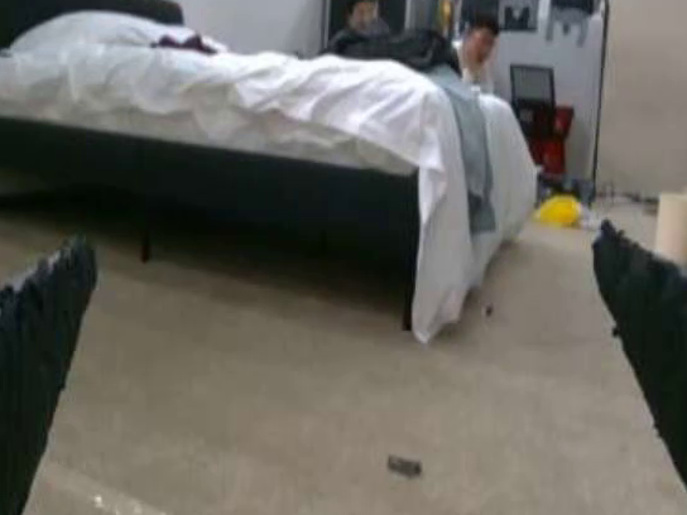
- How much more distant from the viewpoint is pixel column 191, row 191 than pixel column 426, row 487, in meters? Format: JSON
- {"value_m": 1.01}
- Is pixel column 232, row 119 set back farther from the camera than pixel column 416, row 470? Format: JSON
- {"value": true}
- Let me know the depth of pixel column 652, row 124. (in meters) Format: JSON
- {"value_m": 5.48}
